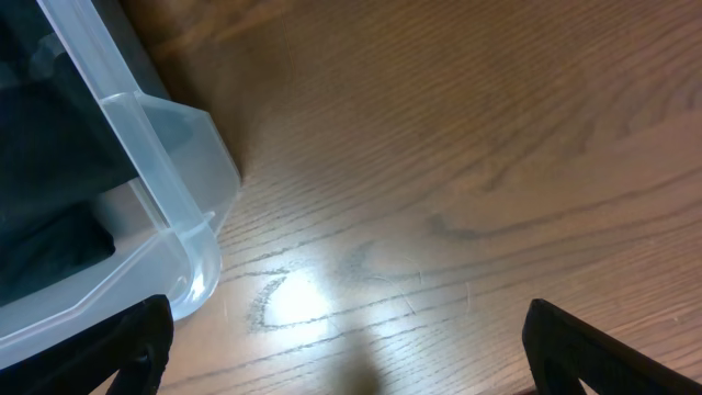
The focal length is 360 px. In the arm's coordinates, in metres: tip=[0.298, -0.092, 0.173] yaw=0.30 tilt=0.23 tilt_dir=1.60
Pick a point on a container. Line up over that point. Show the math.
Container: at (167, 204)
Where the gripper would land: (334, 192)
Offset right in the picture ≈ -0.068 m
Offset up in the picture ≈ 0.021 m, after correcting for the viewing angle (in raw pixels, the point is below the landing spot)
Picture right, in the arm's axes = (cos(yaw), sin(yaw)) = (cos(0.30), sin(0.30)) = (0.955, 0.296)
Picture up, in the arm's axes = (-sin(yaw), cos(yaw)) = (-0.296, 0.955)
Move = offset right * picture right + offset up * picture up = -0.068 * (0.955, 0.296) + 0.021 * (-0.296, 0.955) = (-0.071, 0.000) m
Target = tip + move = (0.298, -0.092) + (-0.071, 0.000) = (0.227, -0.092) m
Distance to move = sqrt((-0.071)^2 + 0.000^2) = 0.071 m
Lined up before the move (within 0.02 m)? 0.071 >= 0.02, so no
